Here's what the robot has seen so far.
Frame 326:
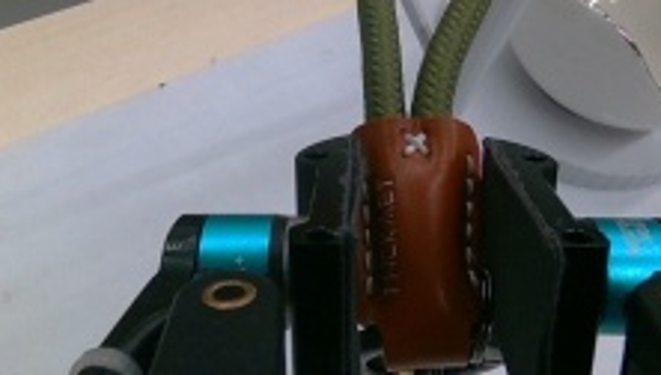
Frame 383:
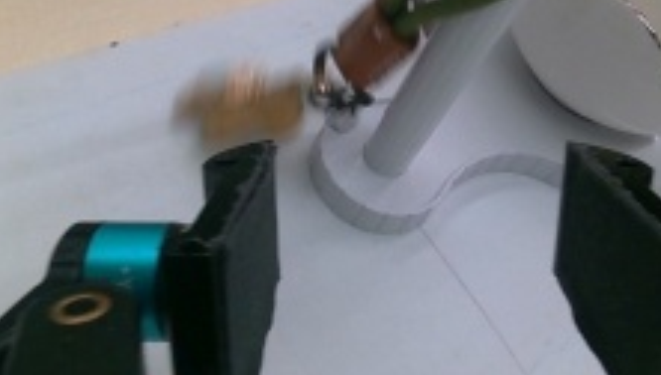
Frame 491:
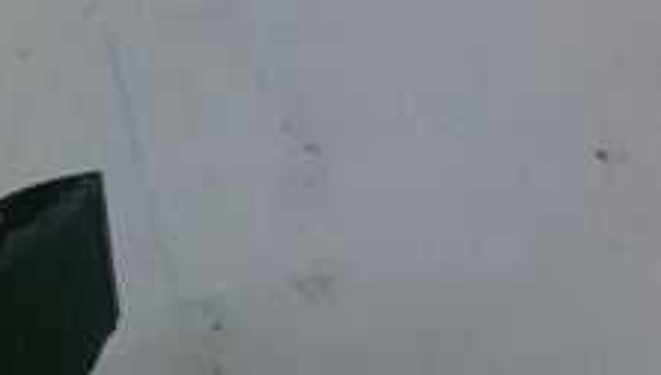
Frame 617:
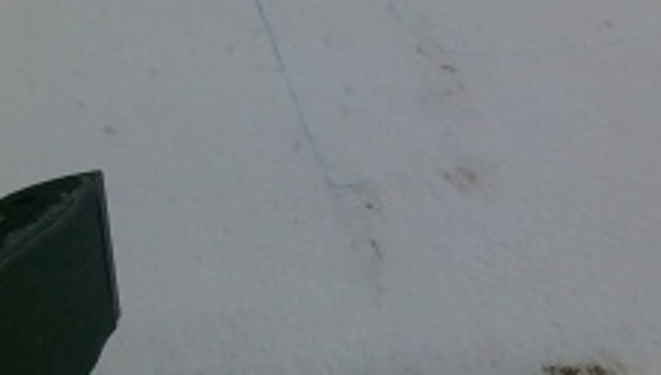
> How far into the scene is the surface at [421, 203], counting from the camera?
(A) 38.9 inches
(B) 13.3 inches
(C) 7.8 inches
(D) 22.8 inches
(C)
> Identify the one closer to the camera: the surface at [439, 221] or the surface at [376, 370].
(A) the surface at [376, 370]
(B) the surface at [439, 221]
(A)
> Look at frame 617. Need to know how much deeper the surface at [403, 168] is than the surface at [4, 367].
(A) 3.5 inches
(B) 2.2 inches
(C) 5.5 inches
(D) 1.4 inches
(C)
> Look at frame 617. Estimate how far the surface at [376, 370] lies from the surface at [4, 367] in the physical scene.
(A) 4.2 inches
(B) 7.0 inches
(A)
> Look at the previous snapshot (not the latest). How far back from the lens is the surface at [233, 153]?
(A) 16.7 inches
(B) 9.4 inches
(B)
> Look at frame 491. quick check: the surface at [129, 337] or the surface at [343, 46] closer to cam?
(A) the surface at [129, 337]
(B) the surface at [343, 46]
(A)
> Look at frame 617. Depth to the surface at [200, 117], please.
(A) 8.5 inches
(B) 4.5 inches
(A)
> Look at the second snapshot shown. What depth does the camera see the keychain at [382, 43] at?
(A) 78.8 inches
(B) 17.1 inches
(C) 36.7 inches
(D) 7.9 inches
(D)
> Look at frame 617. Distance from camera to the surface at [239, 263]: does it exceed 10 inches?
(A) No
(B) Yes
(A)
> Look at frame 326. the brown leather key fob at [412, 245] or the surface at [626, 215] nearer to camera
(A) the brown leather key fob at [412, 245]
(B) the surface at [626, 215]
(A)
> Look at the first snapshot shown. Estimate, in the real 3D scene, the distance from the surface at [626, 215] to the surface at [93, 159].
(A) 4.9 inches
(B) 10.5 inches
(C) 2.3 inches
(B)
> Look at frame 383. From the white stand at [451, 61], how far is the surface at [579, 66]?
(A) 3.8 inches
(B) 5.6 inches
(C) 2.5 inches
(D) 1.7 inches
(A)
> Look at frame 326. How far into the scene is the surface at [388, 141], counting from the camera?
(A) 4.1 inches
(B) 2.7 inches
(A)
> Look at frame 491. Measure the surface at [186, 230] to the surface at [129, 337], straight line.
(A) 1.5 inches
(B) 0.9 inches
(A)
